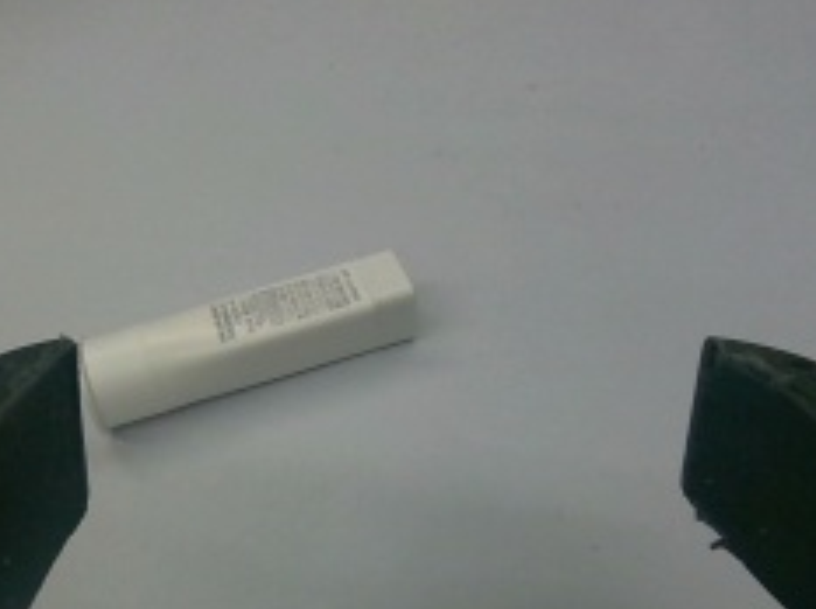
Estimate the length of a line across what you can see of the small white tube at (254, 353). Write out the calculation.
Real size ≈ 2.4 cm
Endpoints: (238, 297), (264, 384)
Apparent size = sqrt((264 - 238)^2 + (384 - 297)^2) = 91 px
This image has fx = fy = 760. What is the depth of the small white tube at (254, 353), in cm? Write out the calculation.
Depth = focal length * real size / apparent size = 760 * 2.4 / 91 = 20.0 cm
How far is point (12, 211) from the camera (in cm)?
27.6
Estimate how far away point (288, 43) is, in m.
0.325
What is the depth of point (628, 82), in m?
0.273
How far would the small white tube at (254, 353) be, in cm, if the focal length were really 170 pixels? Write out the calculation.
Depth = focal length * real size / apparent size = 170 * 2.4 / 91 = 4.5 cm
